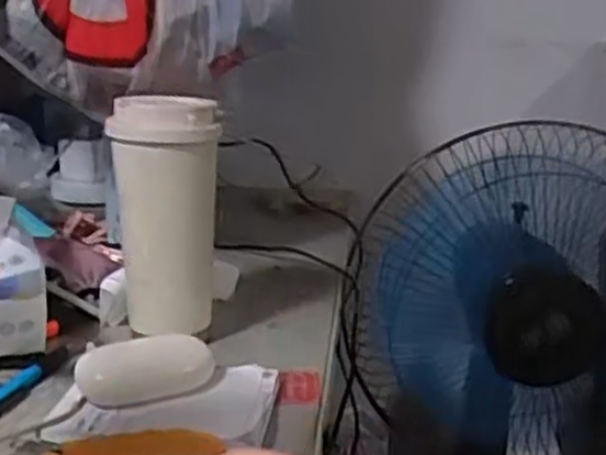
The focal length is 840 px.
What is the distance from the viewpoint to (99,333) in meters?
0.714

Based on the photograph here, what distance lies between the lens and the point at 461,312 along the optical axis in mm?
822

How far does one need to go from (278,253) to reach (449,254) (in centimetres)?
19.3

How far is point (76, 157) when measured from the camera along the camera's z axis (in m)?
1.011

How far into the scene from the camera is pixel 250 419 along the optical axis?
536 mm

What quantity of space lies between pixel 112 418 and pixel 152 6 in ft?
1.178

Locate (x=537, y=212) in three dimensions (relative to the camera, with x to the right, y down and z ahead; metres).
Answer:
(0.228, -0.014, 0.827)

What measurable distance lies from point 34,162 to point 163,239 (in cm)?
27.1

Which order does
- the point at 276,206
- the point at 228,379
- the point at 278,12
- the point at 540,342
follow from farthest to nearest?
the point at 276,206, the point at 278,12, the point at 540,342, the point at 228,379

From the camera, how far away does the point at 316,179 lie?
3.935 ft

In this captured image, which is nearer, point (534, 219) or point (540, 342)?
point (540, 342)

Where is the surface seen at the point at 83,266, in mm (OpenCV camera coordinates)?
(-200, 36, 761)

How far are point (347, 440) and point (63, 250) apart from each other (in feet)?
1.973

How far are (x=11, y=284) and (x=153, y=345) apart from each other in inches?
4.33

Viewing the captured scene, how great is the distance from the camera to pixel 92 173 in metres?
1.003

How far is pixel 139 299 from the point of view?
2.144 feet

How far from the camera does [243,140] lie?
3.594 ft

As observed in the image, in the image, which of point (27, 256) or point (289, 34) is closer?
point (27, 256)

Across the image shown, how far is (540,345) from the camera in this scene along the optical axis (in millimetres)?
681

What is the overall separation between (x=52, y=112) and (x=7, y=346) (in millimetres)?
440

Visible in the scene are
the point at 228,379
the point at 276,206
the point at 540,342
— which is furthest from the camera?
the point at 276,206

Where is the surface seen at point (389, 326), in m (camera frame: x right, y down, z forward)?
(0.077, 0.089, 0.759)

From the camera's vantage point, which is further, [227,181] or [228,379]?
[227,181]
